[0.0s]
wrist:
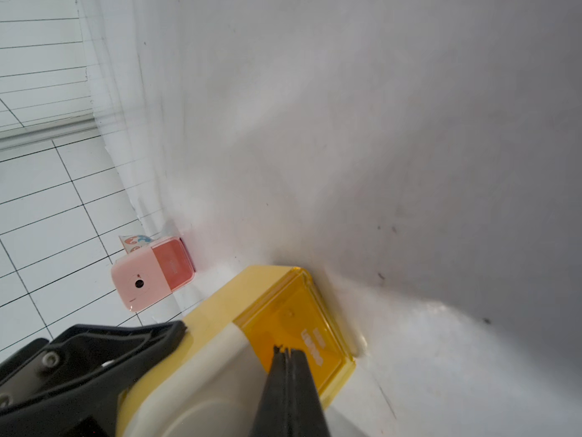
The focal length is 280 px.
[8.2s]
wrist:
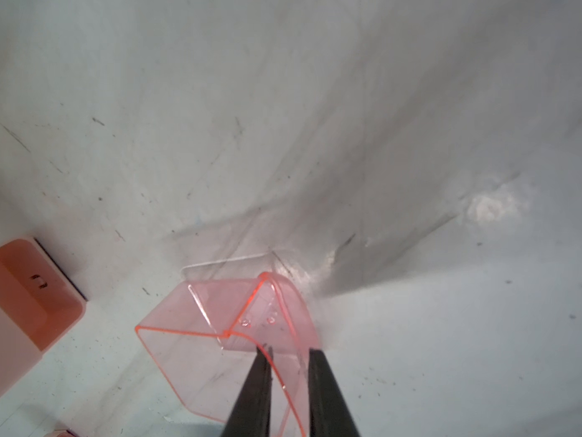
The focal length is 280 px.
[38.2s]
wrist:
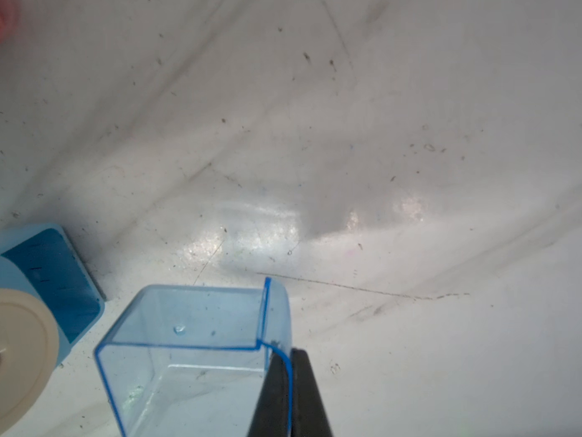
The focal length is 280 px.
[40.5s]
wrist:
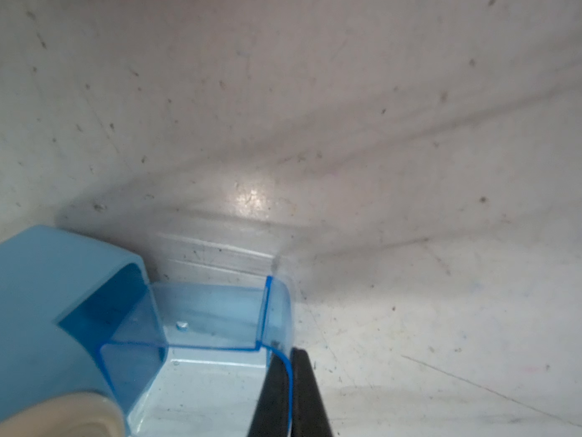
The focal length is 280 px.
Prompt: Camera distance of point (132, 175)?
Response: 9.5 centimetres

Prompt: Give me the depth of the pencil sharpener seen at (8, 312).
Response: 8.0 centimetres

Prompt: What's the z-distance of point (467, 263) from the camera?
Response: 9.2 centimetres

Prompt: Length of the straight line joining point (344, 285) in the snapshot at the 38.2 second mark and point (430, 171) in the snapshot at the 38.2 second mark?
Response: 6.2 centimetres

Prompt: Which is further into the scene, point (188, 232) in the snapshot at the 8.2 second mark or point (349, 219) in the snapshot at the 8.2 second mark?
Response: point (188, 232) in the snapshot at the 8.2 second mark

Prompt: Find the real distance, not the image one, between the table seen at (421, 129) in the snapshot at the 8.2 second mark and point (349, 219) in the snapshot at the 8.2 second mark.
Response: 3.3 centimetres

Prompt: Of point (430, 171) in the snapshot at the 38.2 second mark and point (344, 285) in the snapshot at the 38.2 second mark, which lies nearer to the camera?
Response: point (430, 171) in the snapshot at the 38.2 second mark

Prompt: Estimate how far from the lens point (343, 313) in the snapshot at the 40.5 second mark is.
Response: 11.2 centimetres

